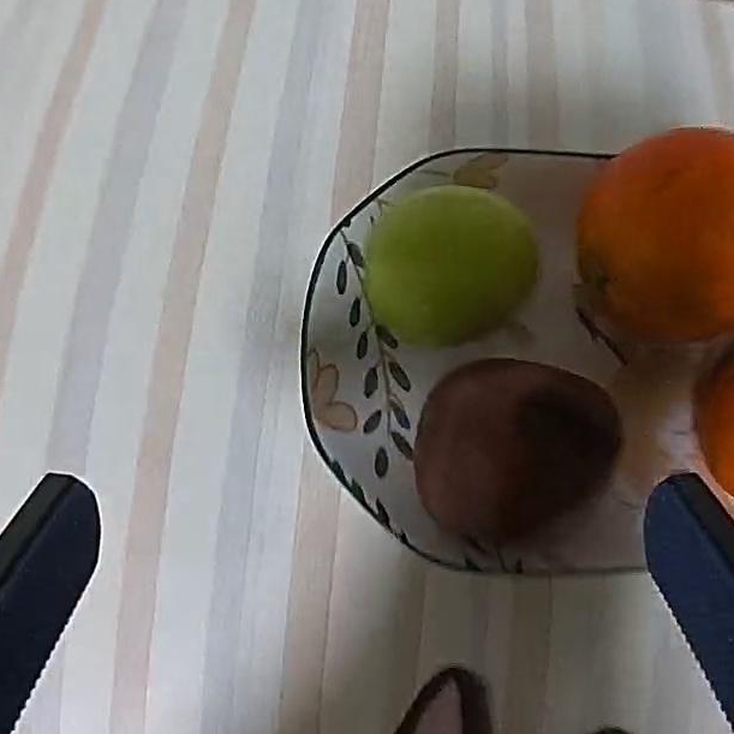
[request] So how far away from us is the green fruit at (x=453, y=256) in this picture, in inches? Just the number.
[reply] 9.4
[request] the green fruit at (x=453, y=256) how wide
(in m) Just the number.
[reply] 0.059
